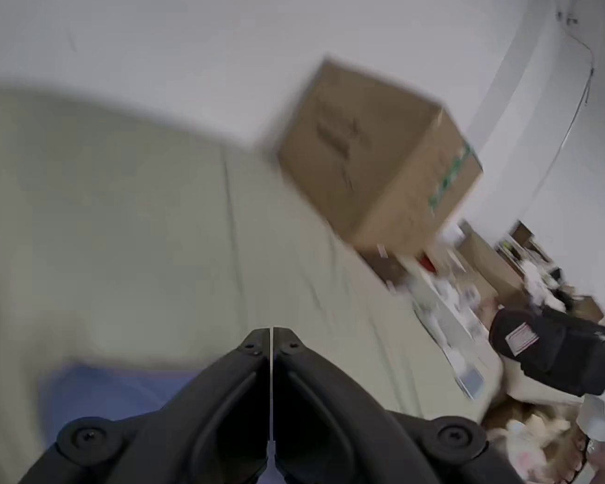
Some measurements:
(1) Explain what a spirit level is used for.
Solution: A spirit level is used to check whether a surface is perfectly horizontal or vertical.
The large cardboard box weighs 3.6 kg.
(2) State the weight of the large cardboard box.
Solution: The large cardboard box weighs 3.6 kg.
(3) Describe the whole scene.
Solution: A tilted, slightly blurry view shows a wide surface covered in a pale greenish sheet, with a large brown box near a white wall. A bluish-purple cloth lies close to the black gripper, and the right side is cluttered with open boxes, a black bag-like item and assorted small things.
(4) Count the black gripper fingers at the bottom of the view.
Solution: Two fingers
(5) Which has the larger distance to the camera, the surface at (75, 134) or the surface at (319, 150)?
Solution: the surface at (319, 150)
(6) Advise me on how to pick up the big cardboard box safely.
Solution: Support it from underneath on both sides and keep it level, since its contents can't be seen.
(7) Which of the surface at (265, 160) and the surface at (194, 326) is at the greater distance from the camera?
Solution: the surface at (265, 160)
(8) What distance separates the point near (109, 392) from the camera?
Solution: 18.4 centimeters
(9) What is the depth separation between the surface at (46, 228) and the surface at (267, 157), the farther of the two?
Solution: 86.2 centimeters
